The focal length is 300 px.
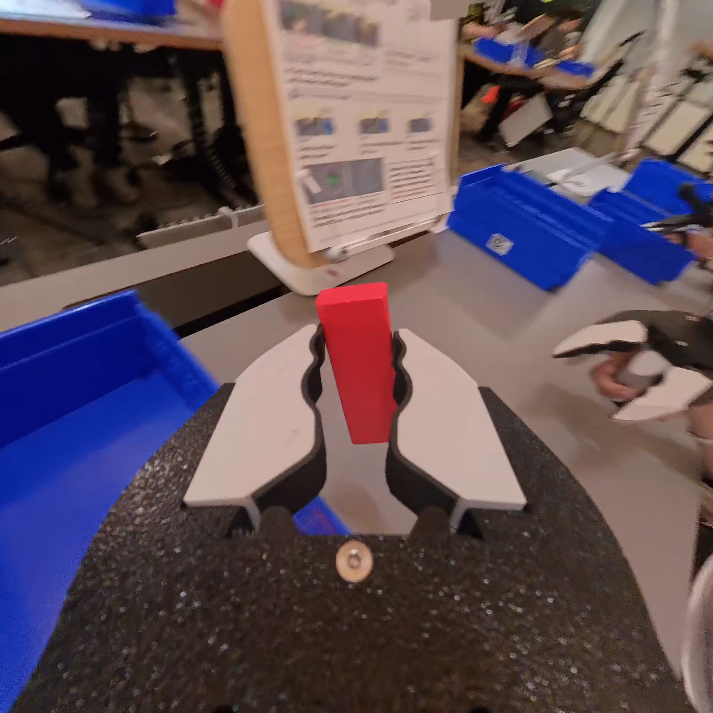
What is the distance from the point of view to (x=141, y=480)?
0.07 metres

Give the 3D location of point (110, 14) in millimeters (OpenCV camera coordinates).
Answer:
(-829, -1150, 1006)

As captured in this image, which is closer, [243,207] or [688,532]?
[688,532]

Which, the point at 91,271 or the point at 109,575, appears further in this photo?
the point at 91,271

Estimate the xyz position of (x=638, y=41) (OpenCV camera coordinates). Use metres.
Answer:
(4.148, -4.634, 4.394)

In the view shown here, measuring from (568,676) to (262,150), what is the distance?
35.8 centimetres

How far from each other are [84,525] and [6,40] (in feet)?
4.95

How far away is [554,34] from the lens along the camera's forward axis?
3459mm

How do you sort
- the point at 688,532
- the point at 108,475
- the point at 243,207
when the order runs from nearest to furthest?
1. the point at 108,475
2. the point at 688,532
3. the point at 243,207

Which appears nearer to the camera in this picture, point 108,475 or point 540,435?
point 108,475

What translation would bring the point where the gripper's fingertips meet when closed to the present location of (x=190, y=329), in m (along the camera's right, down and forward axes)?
(-0.215, -0.024, 0.246)

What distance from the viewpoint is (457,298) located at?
53.4cm

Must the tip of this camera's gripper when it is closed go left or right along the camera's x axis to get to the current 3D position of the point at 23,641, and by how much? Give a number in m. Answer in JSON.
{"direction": "left", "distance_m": 0.222}

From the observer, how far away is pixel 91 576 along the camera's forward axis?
50 millimetres

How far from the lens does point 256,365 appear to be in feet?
0.33

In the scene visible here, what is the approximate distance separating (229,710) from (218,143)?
7.644ft

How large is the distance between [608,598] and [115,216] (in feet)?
6.85

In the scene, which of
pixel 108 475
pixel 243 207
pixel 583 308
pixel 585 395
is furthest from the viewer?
pixel 243 207

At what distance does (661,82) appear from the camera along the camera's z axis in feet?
3.38

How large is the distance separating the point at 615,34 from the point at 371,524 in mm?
8349

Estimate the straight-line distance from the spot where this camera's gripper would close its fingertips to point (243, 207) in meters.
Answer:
2.01

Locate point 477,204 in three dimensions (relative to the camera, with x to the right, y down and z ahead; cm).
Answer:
(24.5, -30.8, 60.4)

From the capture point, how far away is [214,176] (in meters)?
1.80

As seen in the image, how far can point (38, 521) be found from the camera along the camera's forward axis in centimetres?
23.7

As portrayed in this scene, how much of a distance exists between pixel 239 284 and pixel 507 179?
0.69m

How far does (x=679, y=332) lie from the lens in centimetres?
28.8

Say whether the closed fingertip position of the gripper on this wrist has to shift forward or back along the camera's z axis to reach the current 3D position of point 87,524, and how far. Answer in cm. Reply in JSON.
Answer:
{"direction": "forward", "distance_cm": 9.9}
